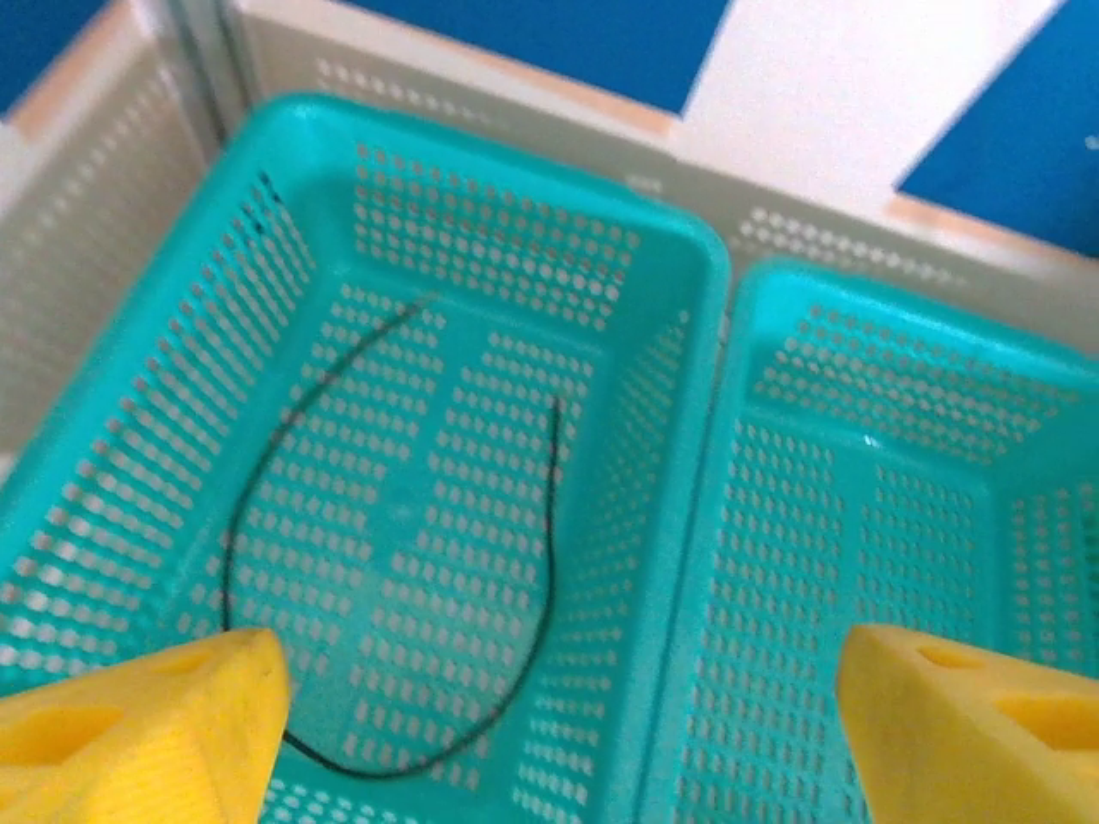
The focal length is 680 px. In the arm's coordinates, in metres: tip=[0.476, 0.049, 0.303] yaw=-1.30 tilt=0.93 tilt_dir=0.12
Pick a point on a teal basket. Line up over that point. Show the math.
Teal basket: pixel (390, 553)
Going straight down, the gripper lands at: (456, 724)
Error right in the image ~ -0.041 m
Error up in the image ~ 0.085 m
Image right, in the arm's axes = (cos(yaw), sin(yaw)) = (cos(-1.30), sin(-1.30)) = (0.267, -0.964)
Image up, in the arm's axes = (-sin(yaw), cos(yaw)) = (0.964, 0.267)
Move = error right * image right + error up * image up = -0.041 * (0.267, -0.964) + 0.085 * (0.964, 0.267) = (0.071, 0.062) m
New position = tip + move = (0.476, 0.049) + (0.071, 0.062) = (0.547, 0.111) m
Length of the move = sqrt(0.071**2 + 0.062**2) = 0.094 m
Already lined up (within 0.02 m)? 0.094 >= 0.02, so no
